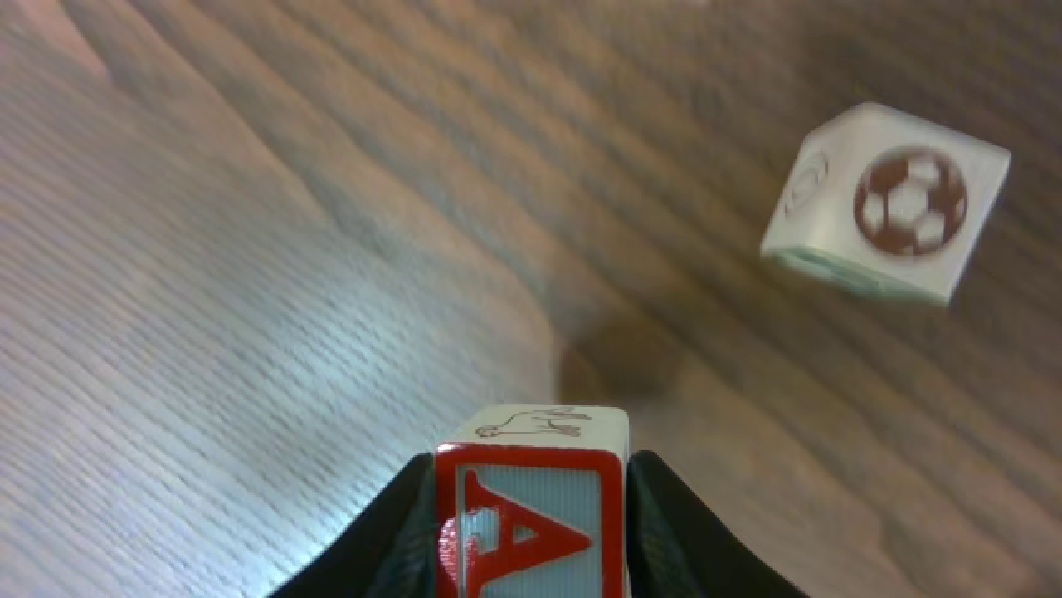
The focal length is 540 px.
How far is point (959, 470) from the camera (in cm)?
13.4
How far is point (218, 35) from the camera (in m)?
0.146
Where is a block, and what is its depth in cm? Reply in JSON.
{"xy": [533, 462], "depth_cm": 7.8}
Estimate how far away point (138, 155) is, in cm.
15.0
